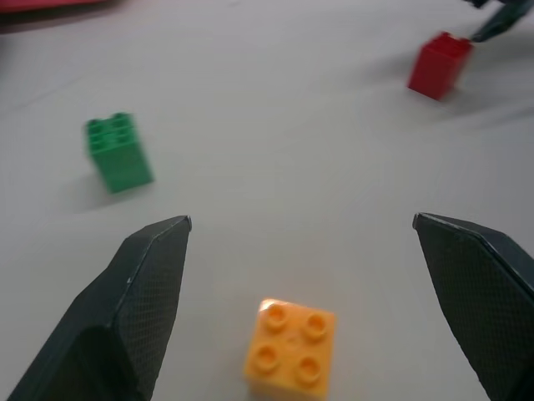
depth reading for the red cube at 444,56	256 mm
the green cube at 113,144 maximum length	46 mm
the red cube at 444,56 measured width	36 mm
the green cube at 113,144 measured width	29 mm
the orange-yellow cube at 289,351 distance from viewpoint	122 mm
